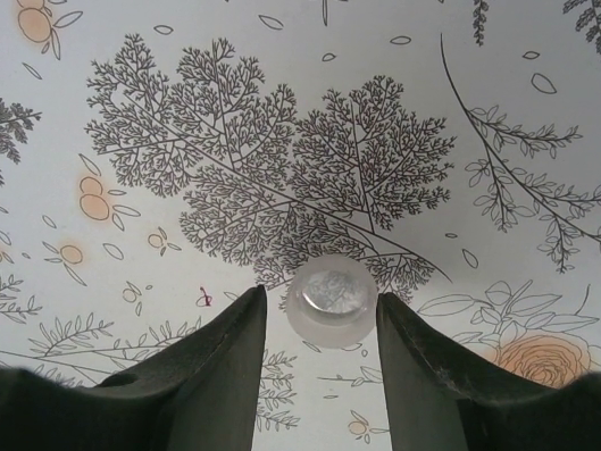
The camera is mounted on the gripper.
(1) From the camera's point of view, is point 559,32 or point 511,266 farther away?
Solution: point 511,266
(2) Estimate depth: point 289,205.
Solution: around 15.4 centimeters
(3) What's the range from the camera to point 11,344?
Solution: around 19.9 centimeters
(4) Give an estimate of the distance between point 470,124 and point 414,220.
Solution: around 3.6 centimeters
(5) Quick one: depth of point 470,124?
Solution: around 13.5 centimeters
